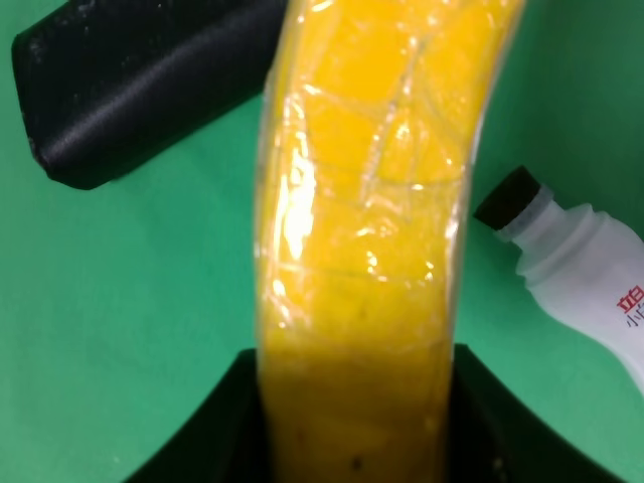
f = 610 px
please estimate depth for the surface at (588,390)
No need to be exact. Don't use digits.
Twenty-one centimetres

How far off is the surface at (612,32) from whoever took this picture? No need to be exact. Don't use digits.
Twenty-two centimetres

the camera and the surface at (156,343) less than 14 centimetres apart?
No

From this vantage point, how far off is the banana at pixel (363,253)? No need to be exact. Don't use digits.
Nine centimetres

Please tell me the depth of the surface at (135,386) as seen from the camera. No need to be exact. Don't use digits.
Twenty-five centimetres

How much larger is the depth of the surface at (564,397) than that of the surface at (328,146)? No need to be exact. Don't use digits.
Twelve centimetres

